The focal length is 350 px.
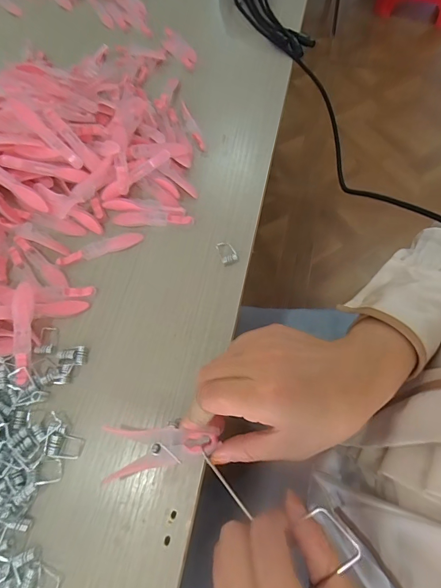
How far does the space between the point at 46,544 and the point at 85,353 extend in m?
0.12

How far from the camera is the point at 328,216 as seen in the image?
3.851 ft

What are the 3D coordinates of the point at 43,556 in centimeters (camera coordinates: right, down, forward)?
(-11.4, 16.7, 25.0)

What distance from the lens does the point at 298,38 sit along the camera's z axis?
17.00 inches

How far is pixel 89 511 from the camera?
26.0 centimetres

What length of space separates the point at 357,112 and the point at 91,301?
4.422 ft

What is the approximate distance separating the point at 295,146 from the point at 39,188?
109.2cm

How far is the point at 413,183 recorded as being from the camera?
1215mm

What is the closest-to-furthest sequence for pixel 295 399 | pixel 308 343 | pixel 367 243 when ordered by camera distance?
pixel 295 399
pixel 308 343
pixel 367 243

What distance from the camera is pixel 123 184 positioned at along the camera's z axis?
1.092 feet

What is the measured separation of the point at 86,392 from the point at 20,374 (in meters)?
0.05

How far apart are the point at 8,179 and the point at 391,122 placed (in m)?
1.39

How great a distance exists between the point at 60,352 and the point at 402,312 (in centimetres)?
27.0

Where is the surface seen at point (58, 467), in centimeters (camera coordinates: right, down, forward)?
(-11.5, 12.1, 26.8)

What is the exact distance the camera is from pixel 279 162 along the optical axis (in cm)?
123.9

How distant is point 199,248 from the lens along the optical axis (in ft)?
1.09

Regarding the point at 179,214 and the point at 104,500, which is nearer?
the point at 104,500

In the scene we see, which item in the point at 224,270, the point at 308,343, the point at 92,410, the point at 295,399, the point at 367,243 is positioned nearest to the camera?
the point at 295,399

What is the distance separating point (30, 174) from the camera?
1.107 ft

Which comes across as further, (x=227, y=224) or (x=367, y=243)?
(x=367, y=243)

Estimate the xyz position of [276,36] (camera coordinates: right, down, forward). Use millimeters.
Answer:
(75, -342, 435)

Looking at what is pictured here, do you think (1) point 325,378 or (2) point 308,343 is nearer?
(1) point 325,378

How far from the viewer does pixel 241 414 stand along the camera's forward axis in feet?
0.73
